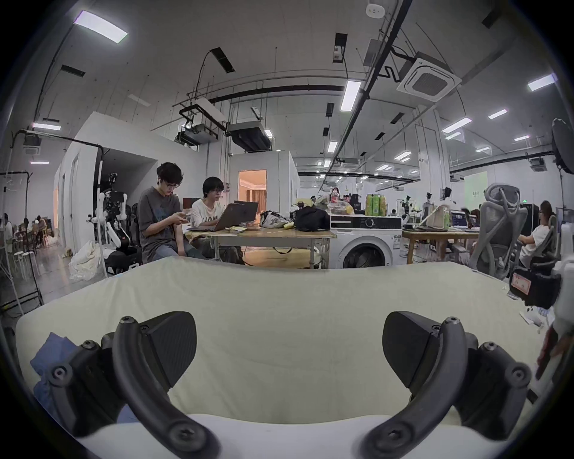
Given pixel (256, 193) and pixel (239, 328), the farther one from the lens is pixel (256, 193).
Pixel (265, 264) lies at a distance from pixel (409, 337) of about 4.5 ft.
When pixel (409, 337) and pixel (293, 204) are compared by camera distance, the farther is pixel (293, 204).
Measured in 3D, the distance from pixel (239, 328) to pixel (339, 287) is 1.4 ft.
